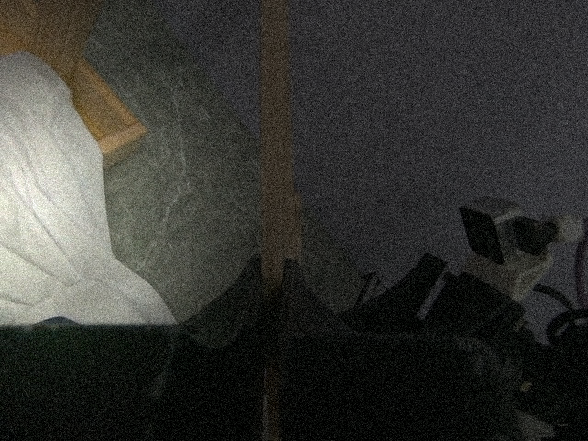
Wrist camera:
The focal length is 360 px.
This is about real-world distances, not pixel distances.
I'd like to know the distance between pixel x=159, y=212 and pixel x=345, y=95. The direct distance between pixel x=159, y=212 and pixel x=345, y=95 works out to 32.1 centimetres.
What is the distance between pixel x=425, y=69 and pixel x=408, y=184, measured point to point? As the crow flies, pixel x=425, y=69 to pixel x=408, y=184 is 17.3 centimetres.
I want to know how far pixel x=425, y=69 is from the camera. Pixel x=425, y=69 sits 48.3 centimetres from the camera.
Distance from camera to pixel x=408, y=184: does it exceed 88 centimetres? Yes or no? no
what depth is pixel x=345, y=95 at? The camera is separated from pixel x=345, y=95 by 54.8 centimetres.
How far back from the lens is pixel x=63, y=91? The photo places pixel x=63, y=91 at a depth of 36.3 centimetres.
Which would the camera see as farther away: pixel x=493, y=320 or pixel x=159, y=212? Between pixel x=493, y=320 and pixel x=159, y=212, the more distant from the lens is pixel x=159, y=212.
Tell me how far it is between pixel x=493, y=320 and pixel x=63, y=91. From pixel x=493, y=320 to pixel x=63, y=91 it is 43.0 centimetres.
